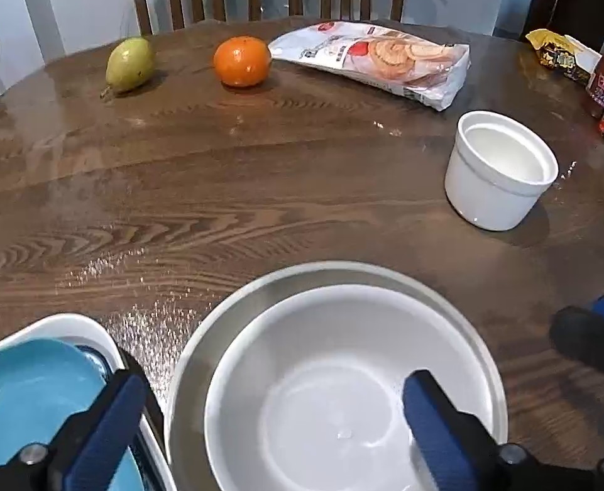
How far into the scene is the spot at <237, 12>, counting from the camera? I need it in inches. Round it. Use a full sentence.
The distance from the camera to the spot at <237, 12> comes out to 44 inches.

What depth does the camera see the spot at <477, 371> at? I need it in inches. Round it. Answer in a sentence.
The spot at <477, 371> appears at a camera distance of 6 inches.

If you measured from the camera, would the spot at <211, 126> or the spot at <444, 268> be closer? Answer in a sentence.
Of the spot at <211, 126> and the spot at <444, 268>, the lower depth value goes to the spot at <444, 268>.

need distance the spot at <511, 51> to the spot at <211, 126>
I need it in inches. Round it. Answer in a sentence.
The real-world distance between the spot at <511, 51> and the spot at <211, 126> is approximately 22 inches.

